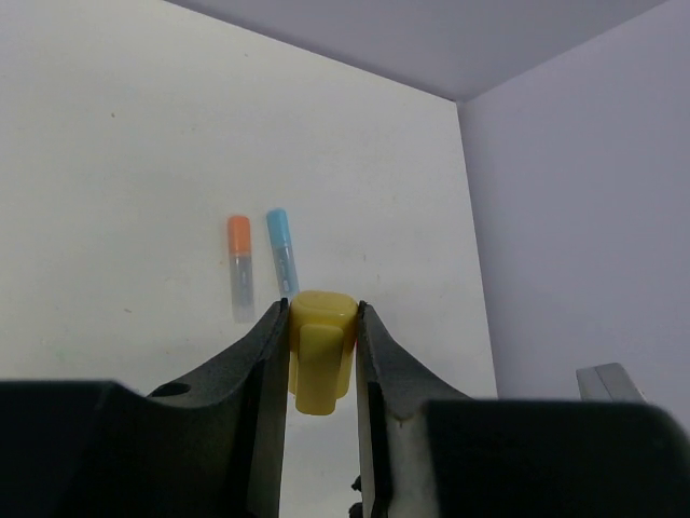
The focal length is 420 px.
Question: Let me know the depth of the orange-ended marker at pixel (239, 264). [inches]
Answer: 18.5

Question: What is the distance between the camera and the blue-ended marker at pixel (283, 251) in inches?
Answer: 19.9

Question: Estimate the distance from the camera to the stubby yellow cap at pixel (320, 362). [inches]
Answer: 5.7

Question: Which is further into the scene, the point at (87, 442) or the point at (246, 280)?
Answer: point at (246, 280)

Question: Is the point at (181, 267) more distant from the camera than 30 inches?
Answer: no

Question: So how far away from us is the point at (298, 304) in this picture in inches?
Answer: 5.4

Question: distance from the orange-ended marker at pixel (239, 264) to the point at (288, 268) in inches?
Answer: 2.4

